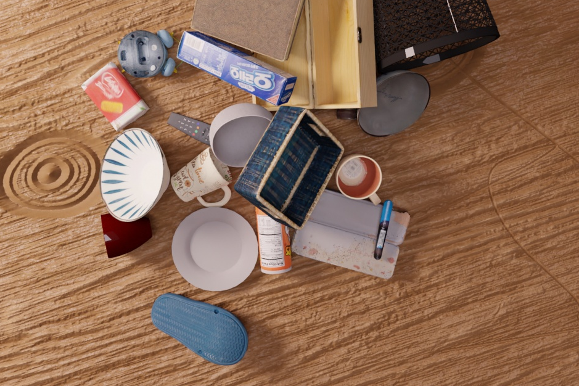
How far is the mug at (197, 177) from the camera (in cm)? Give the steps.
Endpoints: (183, 201), (227, 166)
True size ≈ 11.0 cm
Size in pixels = √((227 - 183)² + (201 - 166)²) = 56 px
Focal length ≈ 570 px
Depth = focal length · true size / size in pixels = 570 · 11.0 / 56 = 112.0 cm
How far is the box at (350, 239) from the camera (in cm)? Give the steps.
Endpoints: (296, 231), (397, 260)
True size ≈ 21.2 cm
Size in pixels = √((397 - 296)² + (260 - 231)²) = 105 px
Depth = focal length · true size / size in pixels = 570 · 21.2 / 105 = 115.1 cm
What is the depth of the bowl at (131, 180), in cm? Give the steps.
Endpoints: (133, 128), (133, 221)
True size ≈ 17.9 cm
Size in pixels = 221 - 128 = 93 px
Depth = focal length · true size / size in pixels = 570 · 17.9 / 93 = 109.7 cm
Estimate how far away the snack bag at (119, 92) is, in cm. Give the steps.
Endpoints: (96, 72), (133, 121)
True size ≈ 12.0 cm
Size in pixels = √((133 - 96)² + (121 - 72)²) = 61 px
Depth = focal length · true size / size in pixels = 570 · 12.0 / 61 = 112.1 cm
